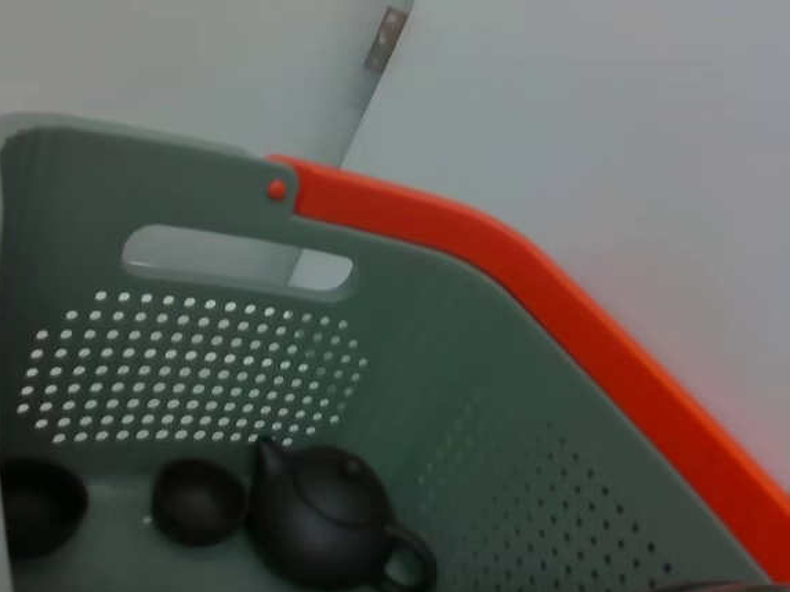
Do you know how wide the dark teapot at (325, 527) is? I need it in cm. Something like 8.0cm.
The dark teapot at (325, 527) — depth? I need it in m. Around 0.399m.
